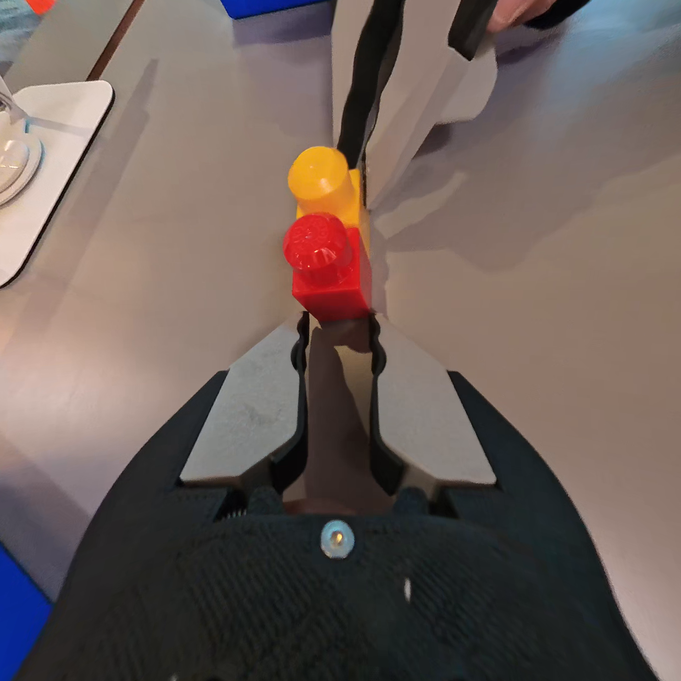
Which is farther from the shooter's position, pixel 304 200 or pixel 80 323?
pixel 80 323

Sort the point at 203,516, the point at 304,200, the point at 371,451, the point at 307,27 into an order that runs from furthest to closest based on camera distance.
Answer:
the point at 307,27
the point at 304,200
the point at 371,451
the point at 203,516

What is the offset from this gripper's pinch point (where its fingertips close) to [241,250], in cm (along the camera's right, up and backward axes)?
(-6.6, 4.6, -3.8)

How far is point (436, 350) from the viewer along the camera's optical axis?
5.69 inches

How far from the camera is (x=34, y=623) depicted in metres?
0.142

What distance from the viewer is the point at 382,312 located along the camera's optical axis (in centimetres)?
15.7

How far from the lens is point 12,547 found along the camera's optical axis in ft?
0.565

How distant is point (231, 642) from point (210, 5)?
0.454m

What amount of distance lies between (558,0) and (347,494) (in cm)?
27.2

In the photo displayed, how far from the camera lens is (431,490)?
0.207 feet

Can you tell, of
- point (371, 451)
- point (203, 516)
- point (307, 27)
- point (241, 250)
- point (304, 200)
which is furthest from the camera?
point (307, 27)

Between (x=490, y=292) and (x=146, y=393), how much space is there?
0.209 m

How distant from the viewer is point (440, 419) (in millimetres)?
77

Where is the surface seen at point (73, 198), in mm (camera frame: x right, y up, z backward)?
(-234, 125, -250)

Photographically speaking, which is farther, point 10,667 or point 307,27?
point 307,27

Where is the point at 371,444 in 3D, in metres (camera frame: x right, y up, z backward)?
(0.008, -0.028, -0.076)

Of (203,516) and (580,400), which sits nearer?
(203,516)

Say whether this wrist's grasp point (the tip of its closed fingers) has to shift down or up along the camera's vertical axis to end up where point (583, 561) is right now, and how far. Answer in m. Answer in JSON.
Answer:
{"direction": "down", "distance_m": 0.054}

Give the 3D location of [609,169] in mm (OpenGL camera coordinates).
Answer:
(139, 88, -147)

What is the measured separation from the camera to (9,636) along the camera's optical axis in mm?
132

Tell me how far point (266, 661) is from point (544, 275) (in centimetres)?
16.9

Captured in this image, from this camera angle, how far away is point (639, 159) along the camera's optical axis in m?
0.145

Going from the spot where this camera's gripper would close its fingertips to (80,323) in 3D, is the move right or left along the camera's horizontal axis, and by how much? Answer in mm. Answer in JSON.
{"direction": "left", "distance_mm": 189}

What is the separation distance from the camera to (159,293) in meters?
0.198

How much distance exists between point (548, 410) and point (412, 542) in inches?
4.37

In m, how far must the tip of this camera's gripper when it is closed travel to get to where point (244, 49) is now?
0.269

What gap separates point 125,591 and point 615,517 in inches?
6.26
